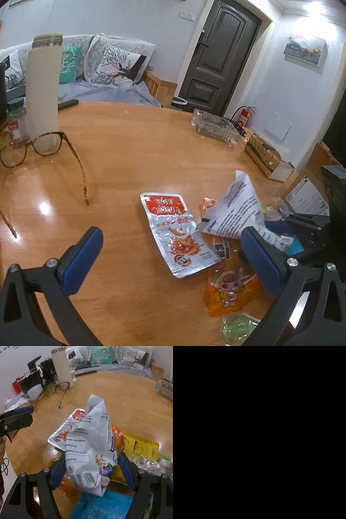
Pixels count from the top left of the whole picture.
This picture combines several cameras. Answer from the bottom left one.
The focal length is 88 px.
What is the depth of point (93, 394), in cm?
30.5
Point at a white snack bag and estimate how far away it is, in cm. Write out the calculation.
Pixel: (91, 442)
Edges: (67, 434), (117, 455)
Size in pixels = sqrt((117 - 67)^2 + (455 - 434)^2) = 54 px
Real size: about 7.1 cm
Depth = focal length * real size / size in pixels = 88 * 7.1 / 54 = 11.6 cm
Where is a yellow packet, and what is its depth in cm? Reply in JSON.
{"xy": [140, 447], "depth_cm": 14.0}
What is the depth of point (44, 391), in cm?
41.1
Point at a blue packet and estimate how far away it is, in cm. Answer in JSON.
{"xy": [104, 504], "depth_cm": 7.5}
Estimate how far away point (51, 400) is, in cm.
33.0
